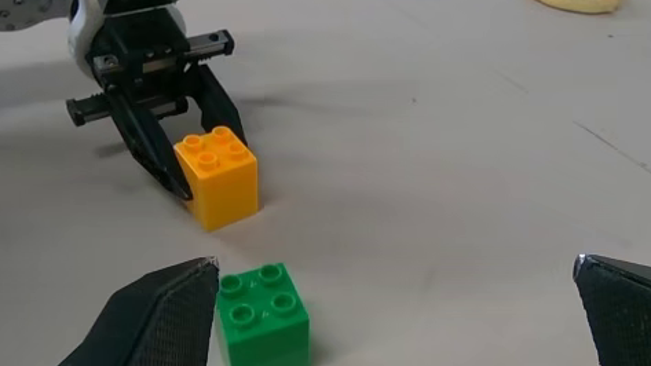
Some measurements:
Q1. If we cropped this photo down to only its left half, would the yellow-orange cube at [219, 167] still be in it?
A1. Yes.

Q2. Which edge of the photo, left or right, is the yellow-orange cube at [219, 167] farther from?
A2. Right.

Q3. If this photo were rotated 180 degrees, which would then sit nearer the top edge, the green studded plastic cube at [264, 319] or the yellow-orange cube at [219, 167]?
A3. The green studded plastic cube.

